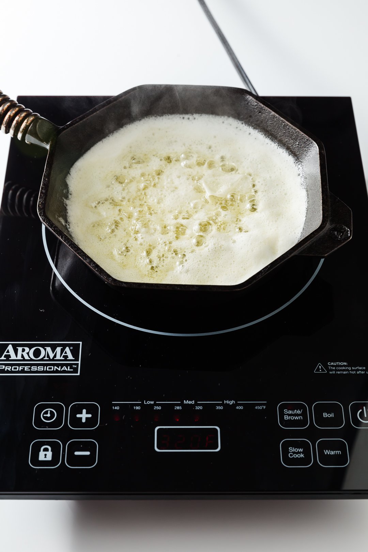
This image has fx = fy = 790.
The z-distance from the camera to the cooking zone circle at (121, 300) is 56.6 cm.
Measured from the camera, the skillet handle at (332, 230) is 54.7 cm away.
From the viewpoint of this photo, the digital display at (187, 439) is 50.6 cm away.
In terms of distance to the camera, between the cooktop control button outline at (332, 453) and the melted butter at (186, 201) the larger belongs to the melted butter.
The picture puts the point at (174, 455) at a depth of 50.2 cm.
